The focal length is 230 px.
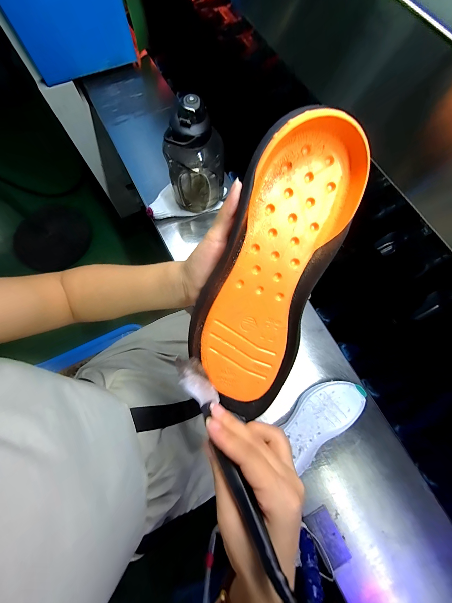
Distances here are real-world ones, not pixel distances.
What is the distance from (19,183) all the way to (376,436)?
5.952ft

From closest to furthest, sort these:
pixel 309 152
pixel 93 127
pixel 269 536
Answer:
pixel 269 536 → pixel 309 152 → pixel 93 127

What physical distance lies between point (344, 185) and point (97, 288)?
278 millimetres

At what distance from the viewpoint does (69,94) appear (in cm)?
71.9

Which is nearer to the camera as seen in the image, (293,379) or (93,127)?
(293,379)

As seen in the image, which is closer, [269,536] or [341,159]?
[269,536]

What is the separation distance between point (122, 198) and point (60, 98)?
411 millimetres

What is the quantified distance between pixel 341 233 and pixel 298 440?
0.394 meters

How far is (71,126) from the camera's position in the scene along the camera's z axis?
0.800 metres

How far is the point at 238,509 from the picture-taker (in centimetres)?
17.2

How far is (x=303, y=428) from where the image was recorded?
44.2 centimetres

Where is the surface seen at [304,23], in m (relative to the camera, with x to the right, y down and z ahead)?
(0.086, -0.304, 0.255)

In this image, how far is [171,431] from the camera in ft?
1.165

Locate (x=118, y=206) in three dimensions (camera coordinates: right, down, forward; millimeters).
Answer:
(-525, -463, 1143)

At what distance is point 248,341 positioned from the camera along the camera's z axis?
250 millimetres

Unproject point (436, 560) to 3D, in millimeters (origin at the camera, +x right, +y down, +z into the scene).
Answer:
(353, 434, 391)

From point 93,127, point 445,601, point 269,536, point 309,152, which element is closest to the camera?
point 269,536

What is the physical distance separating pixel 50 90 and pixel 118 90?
19.3 centimetres

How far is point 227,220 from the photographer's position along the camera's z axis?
207mm

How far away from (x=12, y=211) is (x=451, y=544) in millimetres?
2001

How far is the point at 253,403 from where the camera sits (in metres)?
0.263

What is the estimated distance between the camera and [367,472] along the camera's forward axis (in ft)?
1.431

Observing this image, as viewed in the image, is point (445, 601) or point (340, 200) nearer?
point (340, 200)
